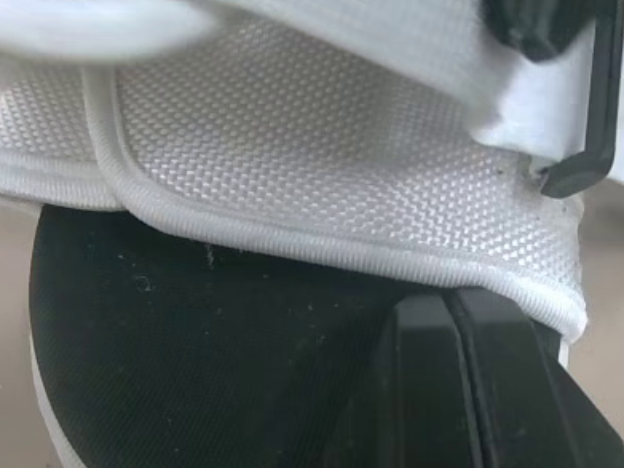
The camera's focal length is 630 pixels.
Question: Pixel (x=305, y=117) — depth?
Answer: The depth of pixel (x=305, y=117) is 10.1 cm.

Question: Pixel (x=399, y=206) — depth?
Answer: From the viewpoint of this photo, pixel (x=399, y=206) is 9.5 cm away.

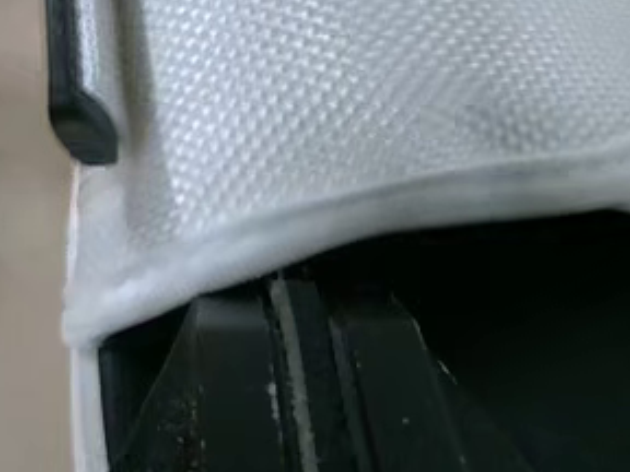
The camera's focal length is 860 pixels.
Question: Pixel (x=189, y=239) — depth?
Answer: The depth of pixel (x=189, y=239) is 8.2 cm.

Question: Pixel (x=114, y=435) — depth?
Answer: From the viewpoint of this photo, pixel (x=114, y=435) is 9.0 cm away.

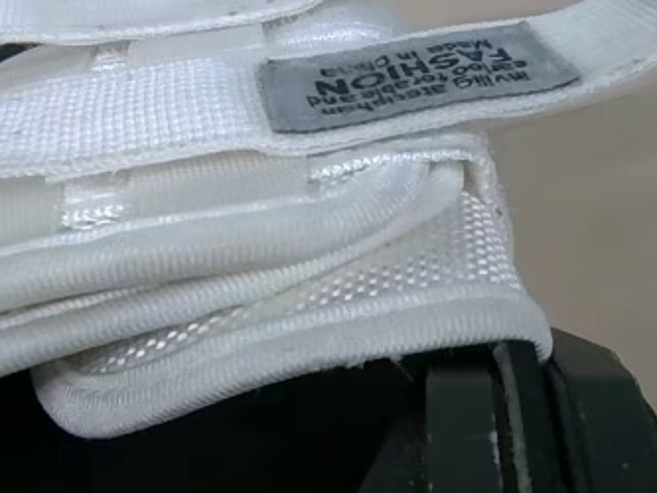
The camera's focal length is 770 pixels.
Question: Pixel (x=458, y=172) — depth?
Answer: The depth of pixel (x=458, y=172) is 9.1 cm.

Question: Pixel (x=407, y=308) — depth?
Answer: From the viewpoint of this photo, pixel (x=407, y=308) is 7.9 cm away.

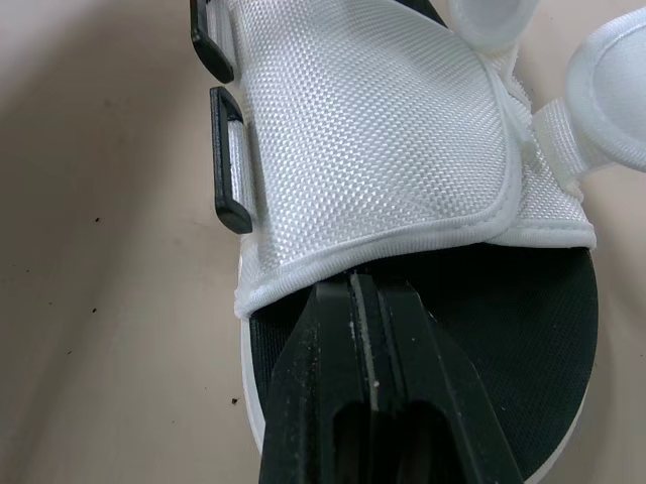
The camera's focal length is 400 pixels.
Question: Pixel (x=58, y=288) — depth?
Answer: The depth of pixel (x=58, y=288) is 11.5 cm.

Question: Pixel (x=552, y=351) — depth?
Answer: From the viewpoint of this photo, pixel (x=552, y=351) is 10.4 cm away.

